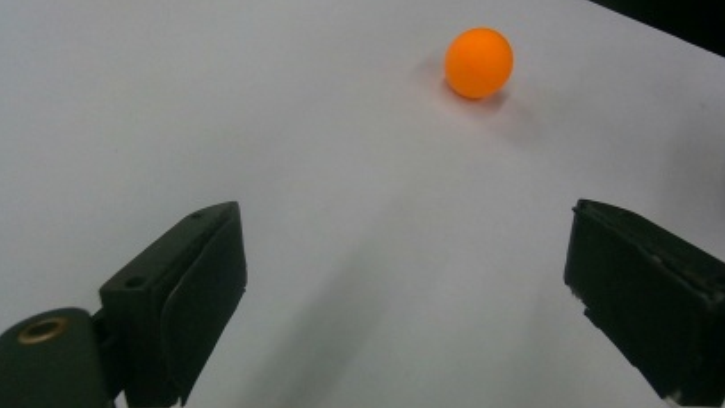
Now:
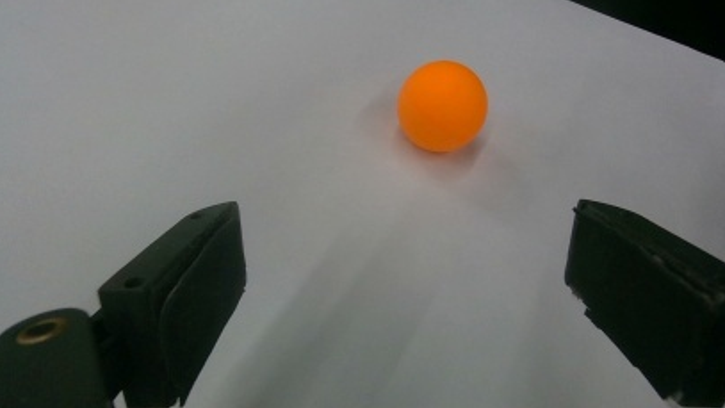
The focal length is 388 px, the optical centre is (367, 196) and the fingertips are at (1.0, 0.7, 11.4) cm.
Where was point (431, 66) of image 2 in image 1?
[473, 31]
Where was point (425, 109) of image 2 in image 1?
[466, 63]
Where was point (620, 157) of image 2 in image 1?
[614, 114]
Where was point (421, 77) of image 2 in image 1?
[464, 39]
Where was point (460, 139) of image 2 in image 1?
[492, 87]
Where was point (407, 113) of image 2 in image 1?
[451, 66]
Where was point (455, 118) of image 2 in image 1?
[488, 70]
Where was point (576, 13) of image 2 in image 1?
[587, 8]
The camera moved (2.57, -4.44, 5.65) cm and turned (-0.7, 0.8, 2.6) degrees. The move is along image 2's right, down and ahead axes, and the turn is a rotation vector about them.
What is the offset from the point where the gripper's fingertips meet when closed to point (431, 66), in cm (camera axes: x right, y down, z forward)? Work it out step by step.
Same point in image 1: (473, 31)
Lens distortion: small
With the camera's turn undone = (473, 31) rotated by (0.7, -0.8, -2.6) degrees = (460, 21)
Parallax in y = 21 - 66 = -45 px
Pixels from centre = 21 - 196 = -175 px
Depth = (focal length × move down - pixels from centre × move ahead) / parallax = (388 × (-4.44) - (-175) × 5.65) / (-45) = (-1722.72 - (-988.75)) / (-45) = -733.97 / (-45) = 16.3 cm
Right of the camera = (x - centre x) × depth / focal length = (431 - 367) × 16.3 / 388 = 2.7 cm
Down from the camera = (y - centre y) × depth / focal length = (66 - 196) × 16.3 / 388 = -5.5 cm
From the fingertips = (right, down, depth) - fingertips = (2.7, -5.5, 16.3) - (1.0, 0.7, 11.4) = (1.7, -6.2, 4.9) cm
If I closed now, would that point be between the fingertips? no
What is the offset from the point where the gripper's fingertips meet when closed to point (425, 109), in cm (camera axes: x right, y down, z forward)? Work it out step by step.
Same point in image 1: (466, 63)
Lens distortion: small
With the camera's turn undone = (466, 63) rotated by (0.7, -0.8, -2.6) degrees = (454, 54)
Parallax in y = 54 - 109 = -55 px
Pixels from centre = 54 - 196 = -142 px
Depth = (focal length × move down - pixels from centre × move ahead) / parallax = (388 × (-4.44) - (-142) × 5.65) / (-55) = (-1722.72 - (-802.3)) / (-55) = -920.42 / (-55) = 16.7 cm
Right of the camera = (x - centre x) × depth / focal length = (425 - 367) × 16.7 / 388 = 2.5 cm
Down from the camera = (y - centre y) × depth / focal length = (109 - 196) × 16.7 / 388 = -3.7 cm
From the fingertips = (right, down, depth) - fingertips = (2.5, -3.7, 16.7) - (1.0, 0.7, 11.4) = (1.5, -4.4, 5.3) cm
If I closed now, would that point be between the fingertips? no
